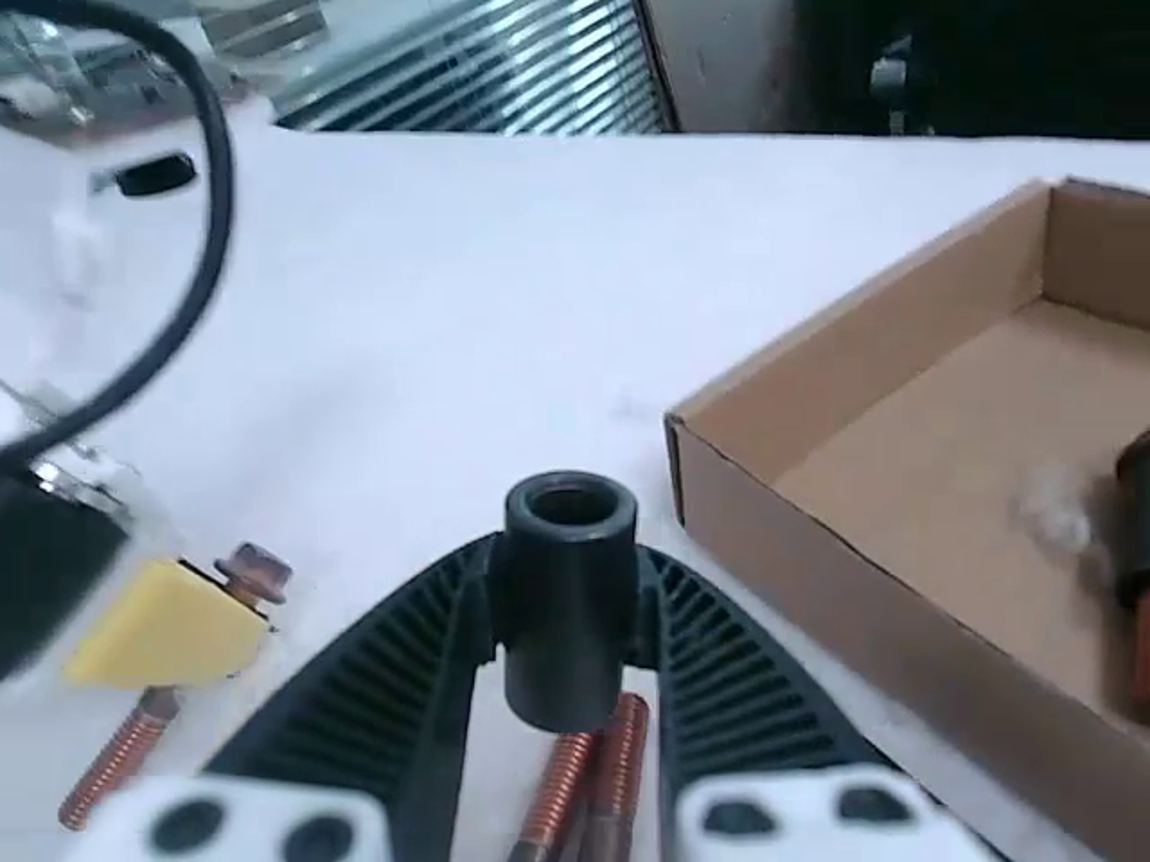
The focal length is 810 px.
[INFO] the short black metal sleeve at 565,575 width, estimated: 22 millimetres
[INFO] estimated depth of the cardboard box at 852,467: 244 millimetres
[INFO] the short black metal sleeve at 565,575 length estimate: 41 millimetres
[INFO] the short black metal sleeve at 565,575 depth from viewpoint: 115 millimetres
